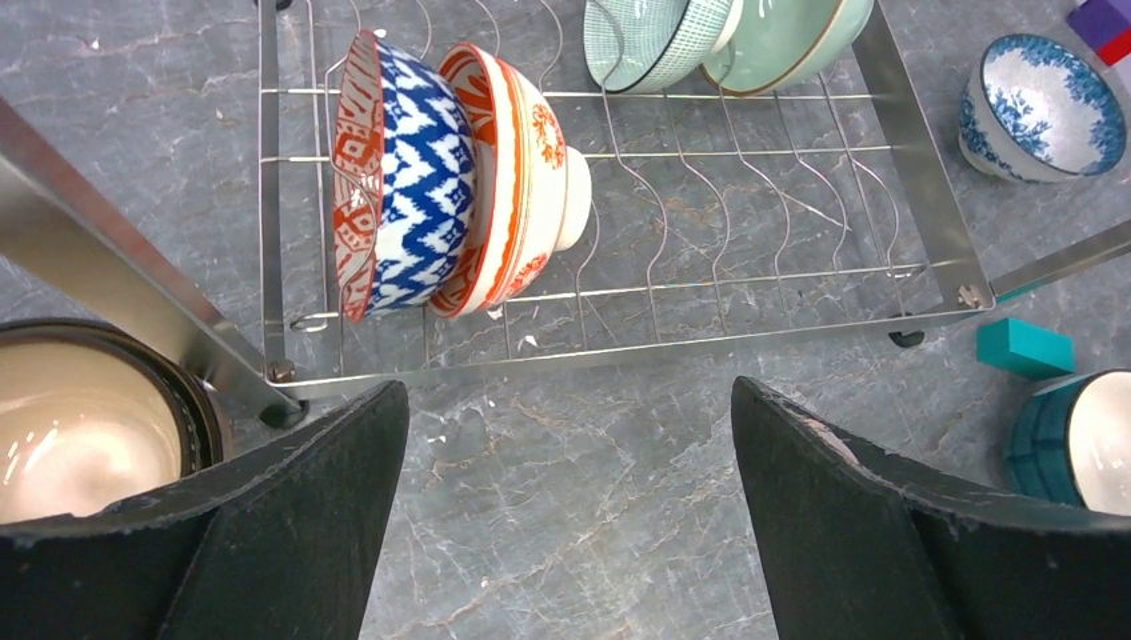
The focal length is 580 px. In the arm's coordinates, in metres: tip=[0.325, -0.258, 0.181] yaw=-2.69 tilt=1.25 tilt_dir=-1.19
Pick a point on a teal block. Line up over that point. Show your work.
Teal block: pixel (1026, 350)
Where the gripper would land: (503, 468)
Gap right in the picture ≈ 0.331 m
Gap up in the picture ≈ 0.076 m
Picture right, in the arm's axes = (cos(yaw), sin(yaw)) = (cos(-2.69), sin(-2.69)) = (-0.900, -0.436)
Picture up, in the arm's axes = (-sin(yaw), cos(yaw)) = (0.436, -0.900)
Move = gap right * picture right + gap up * picture up = 0.331 * (-0.900, -0.436) + 0.076 * (0.436, -0.900) = (-0.265, -0.213) m
New position = tip + move = (0.325, -0.258) + (-0.265, -0.213) = (0.060, -0.471) m
Length of the move = sqrt((-0.265)^2 + (-0.213)^2) = 0.340 m
Lined up already (within 0.02 m)? 0.340 >= 0.02, so no
